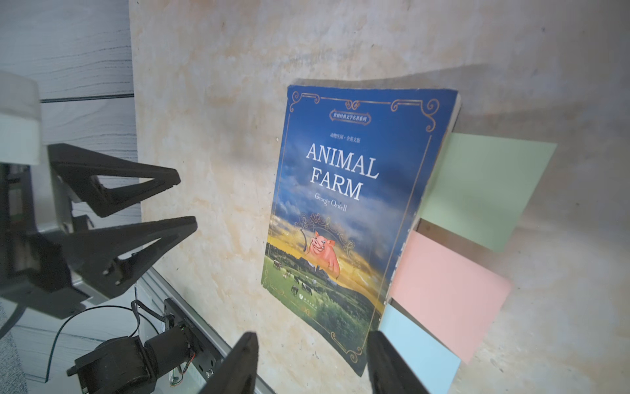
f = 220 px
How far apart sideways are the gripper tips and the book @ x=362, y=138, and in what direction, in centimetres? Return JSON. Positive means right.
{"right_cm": 3.5}
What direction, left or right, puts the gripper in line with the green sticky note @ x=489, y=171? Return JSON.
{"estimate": "right"}
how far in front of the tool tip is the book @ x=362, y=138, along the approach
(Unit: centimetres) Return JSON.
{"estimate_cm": 10.5}
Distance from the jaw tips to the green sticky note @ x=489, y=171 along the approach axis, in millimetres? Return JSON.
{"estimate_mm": 57}
